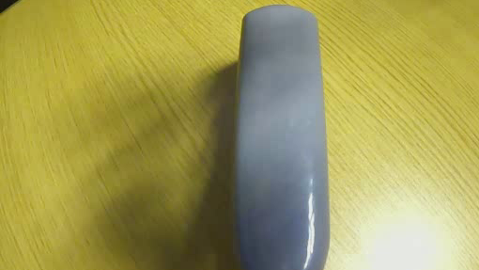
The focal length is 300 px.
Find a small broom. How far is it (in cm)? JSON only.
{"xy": [282, 162], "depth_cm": 9.2}
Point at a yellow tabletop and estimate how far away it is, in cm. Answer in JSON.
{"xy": [60, 162], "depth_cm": 13.1}
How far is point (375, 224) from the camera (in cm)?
13.8
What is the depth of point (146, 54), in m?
0.15
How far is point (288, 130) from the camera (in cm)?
9.5
